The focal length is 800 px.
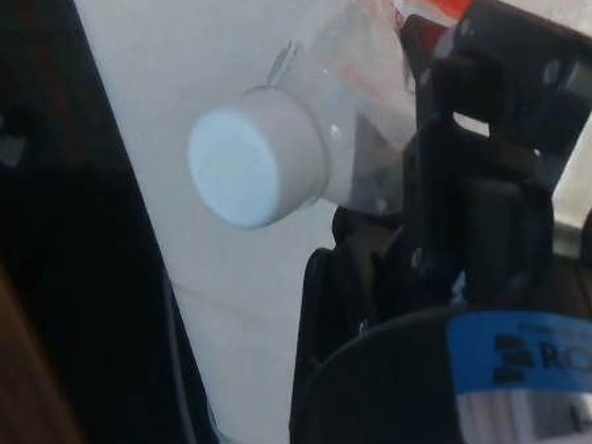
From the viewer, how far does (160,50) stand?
579 mm

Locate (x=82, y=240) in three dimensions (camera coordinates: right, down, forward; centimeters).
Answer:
(-48.1, 4.1, 183.1)

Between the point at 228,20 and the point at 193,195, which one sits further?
the point at 193,195

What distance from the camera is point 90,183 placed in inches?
70.72

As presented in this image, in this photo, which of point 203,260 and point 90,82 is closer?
point 203,260

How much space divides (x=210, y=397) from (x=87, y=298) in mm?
1009

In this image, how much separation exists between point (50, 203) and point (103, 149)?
9.10 inches

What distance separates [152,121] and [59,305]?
122.0 cm

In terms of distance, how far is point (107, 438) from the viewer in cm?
124.6

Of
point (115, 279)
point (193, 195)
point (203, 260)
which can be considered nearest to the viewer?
point (193, 195)

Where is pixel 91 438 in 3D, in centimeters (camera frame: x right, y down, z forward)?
(-30.2, 31.9, 121.3)

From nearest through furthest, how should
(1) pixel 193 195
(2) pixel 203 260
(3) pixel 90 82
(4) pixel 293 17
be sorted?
1. (4) pixel 293 17
2. (1) pixel 193 195
3. (2) pixel 203 260
4. (3) pixel 90 82

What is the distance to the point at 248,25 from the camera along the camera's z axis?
0.550m

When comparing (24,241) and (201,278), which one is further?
(24,241)

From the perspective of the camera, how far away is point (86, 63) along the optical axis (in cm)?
160.4

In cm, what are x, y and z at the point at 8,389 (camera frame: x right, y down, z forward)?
(-34.6, 20.2, 99.2)

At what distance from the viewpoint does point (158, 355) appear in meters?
1.467

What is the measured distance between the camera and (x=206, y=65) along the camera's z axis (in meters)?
0.578

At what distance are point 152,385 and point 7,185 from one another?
0.751 metres

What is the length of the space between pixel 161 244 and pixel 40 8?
100.1 centimetres

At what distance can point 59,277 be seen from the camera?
1796mm

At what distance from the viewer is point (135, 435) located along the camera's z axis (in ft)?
4.054

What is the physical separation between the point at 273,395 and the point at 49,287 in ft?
3.516
